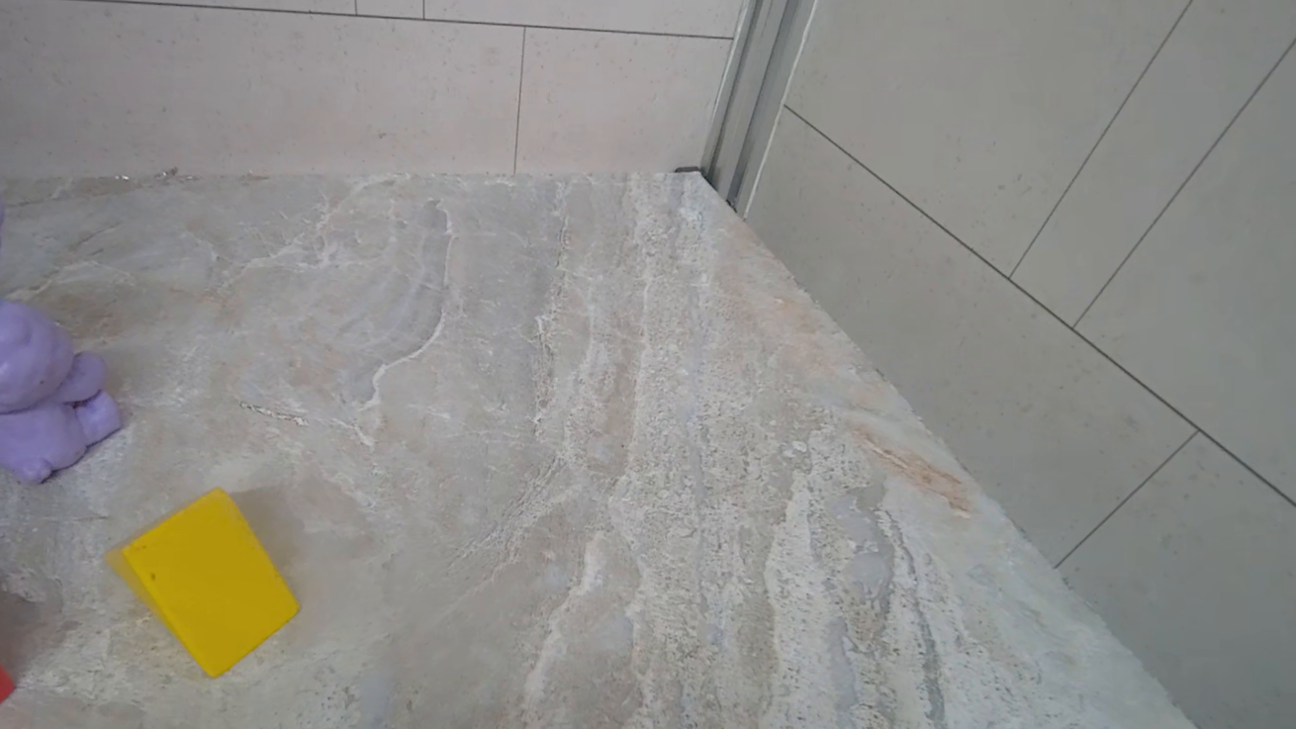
Length of the yellow block? (in inches)
Answer:
1.7 inches
In this picture, how far from the camera is the yellow block? (in inches)
Answer:
7.4 inches
